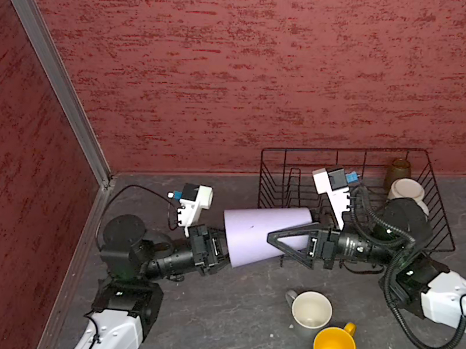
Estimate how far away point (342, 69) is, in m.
1.00
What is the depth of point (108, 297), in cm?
60.3
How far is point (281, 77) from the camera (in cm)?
101.3
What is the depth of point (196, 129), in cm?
114.3
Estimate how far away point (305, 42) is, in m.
0.95
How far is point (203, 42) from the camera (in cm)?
95.1
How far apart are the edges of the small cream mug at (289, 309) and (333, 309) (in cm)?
9.1
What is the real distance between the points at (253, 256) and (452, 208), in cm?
75.6
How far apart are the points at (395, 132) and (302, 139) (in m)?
0.25
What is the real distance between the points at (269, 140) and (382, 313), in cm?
55.0
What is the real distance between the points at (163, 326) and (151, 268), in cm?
35.8
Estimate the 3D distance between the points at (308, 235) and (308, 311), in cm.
35.3
